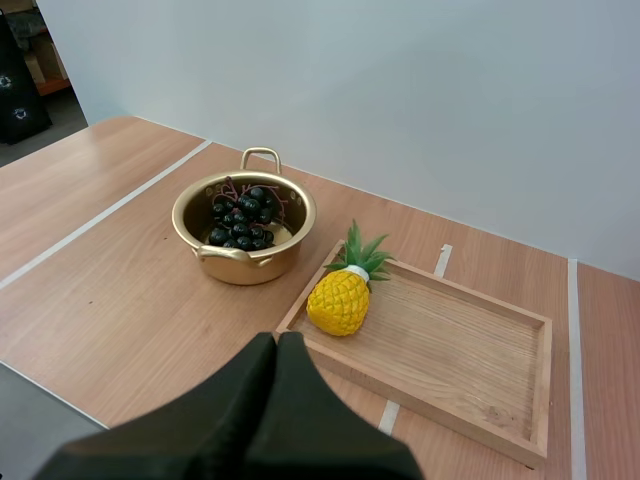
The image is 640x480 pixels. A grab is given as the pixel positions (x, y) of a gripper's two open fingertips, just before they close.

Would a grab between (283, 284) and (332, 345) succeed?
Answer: No

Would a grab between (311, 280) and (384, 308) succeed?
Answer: Yes

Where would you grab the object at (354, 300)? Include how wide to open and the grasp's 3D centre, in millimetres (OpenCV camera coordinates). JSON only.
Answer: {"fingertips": [[312, 272], [378, 301]], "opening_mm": 80, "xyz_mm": [24, 47, 425]}

